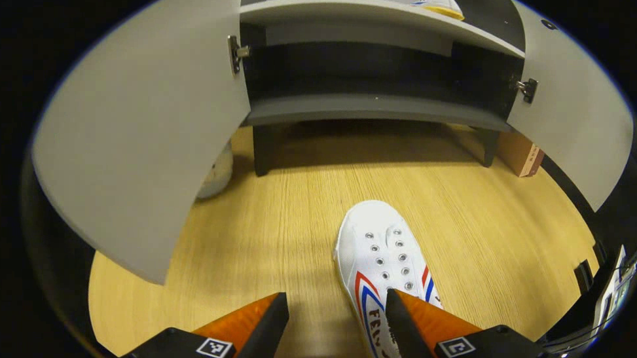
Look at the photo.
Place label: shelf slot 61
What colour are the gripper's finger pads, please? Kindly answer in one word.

Orange

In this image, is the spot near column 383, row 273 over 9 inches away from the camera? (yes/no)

no

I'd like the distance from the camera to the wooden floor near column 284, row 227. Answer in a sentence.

It's roughly 10.4 inches from the lens.

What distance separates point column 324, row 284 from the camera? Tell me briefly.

7.9 inches or so.

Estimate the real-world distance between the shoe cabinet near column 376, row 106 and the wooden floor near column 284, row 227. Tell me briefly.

Somewhere around 9.0 inches.

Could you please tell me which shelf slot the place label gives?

Shelf slot 61

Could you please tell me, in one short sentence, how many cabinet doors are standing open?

Two cabinet doors are standing open.

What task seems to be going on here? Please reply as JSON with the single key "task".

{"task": "putting footwear away in a cabinet"}

